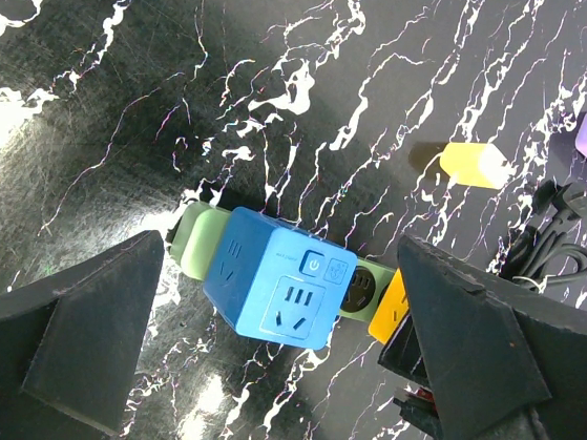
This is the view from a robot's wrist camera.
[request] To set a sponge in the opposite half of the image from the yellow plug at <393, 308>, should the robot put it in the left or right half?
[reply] left
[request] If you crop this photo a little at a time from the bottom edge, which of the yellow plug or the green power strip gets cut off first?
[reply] the yellow plug
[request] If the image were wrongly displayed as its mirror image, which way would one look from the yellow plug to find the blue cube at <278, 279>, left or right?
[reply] right
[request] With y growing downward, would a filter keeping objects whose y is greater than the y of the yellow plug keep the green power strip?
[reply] no
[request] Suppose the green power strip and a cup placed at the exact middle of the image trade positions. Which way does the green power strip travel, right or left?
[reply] right
